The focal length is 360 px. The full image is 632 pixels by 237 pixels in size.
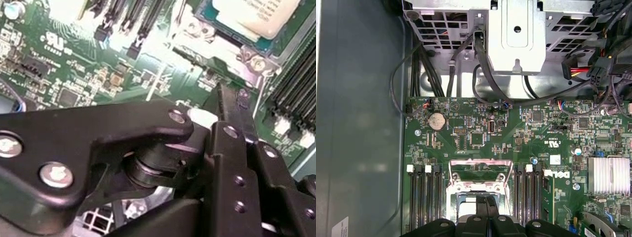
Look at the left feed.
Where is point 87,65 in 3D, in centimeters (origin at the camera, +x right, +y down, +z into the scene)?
(-4.5, -3.4, 24.0)

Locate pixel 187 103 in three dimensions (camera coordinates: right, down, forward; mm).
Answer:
(20, -10, 244)

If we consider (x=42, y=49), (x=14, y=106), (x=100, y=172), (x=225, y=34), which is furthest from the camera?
(x=14, y=106)

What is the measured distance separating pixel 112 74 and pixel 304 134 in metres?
0.132

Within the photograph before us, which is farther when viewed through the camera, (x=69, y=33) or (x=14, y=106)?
(x=14, y=106)

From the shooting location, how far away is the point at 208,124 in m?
0.129

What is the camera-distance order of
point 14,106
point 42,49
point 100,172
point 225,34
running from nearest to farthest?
point 100,172 < point 225,34 < point 42,49 < point 14,106

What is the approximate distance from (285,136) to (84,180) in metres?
0.201

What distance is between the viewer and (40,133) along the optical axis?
84 mm

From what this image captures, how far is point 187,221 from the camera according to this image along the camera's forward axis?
0.081 m

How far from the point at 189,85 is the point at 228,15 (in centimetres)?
5.3

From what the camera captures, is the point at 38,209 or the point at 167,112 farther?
the point at 167,112

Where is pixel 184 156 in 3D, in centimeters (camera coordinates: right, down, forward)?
(0.8, 1.2, 11.3)

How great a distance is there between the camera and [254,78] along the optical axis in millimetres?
217

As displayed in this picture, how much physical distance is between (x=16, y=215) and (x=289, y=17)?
0.181 m

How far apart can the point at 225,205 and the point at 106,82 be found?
17.5 centimetres

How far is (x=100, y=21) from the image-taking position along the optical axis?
0.693 ft

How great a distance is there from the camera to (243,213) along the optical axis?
8.2 cm

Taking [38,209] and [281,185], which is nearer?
[38,209]

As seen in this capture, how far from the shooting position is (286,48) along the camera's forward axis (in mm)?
215

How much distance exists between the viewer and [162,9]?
215 millimetres

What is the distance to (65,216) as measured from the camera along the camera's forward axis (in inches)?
2.83
